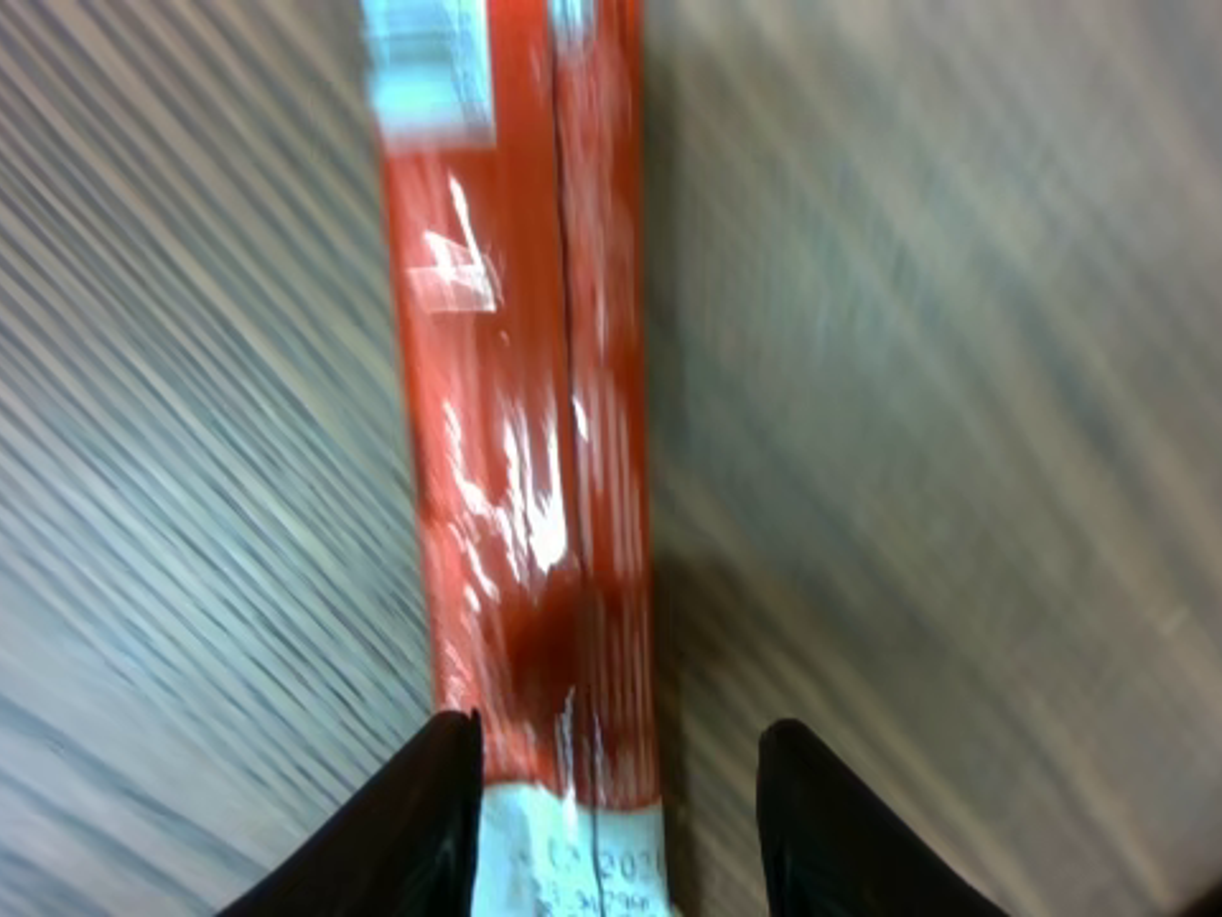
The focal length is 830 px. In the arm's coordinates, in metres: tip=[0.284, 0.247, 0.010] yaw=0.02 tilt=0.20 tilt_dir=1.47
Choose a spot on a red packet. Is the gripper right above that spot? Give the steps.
Red packet: at (520, 434)
Spot straight below the gripper: (623, 707)
Gap right in the image: about -0.011 m
Gap up in the image: about 0.036 m
Image right, in the arm's axes = (cos(yaw), sin(yaw)) = (cos(0.02), sin(0.02)) = (1.000, 0.020)
Image up, in the arm's axes = (-sin(yaw), cos(yaw)) = (-0.020, 1.000)
Move = gap right * image right + gap up * image up = -0.011 * (1.000, 0.020) + 0.036 * (-0.020, 1.000) = (-0.012, 0.036) m
Target = tip + move = (0.284, 0.247) + (-0.012, 0.036) = (0.272, 0.283) m
Distance to move = sqrt((-0.012)^2 + 0.036^2) = 0.038 m
Lined up (within 0.02 m)? 0.038 >= 0.02, so no
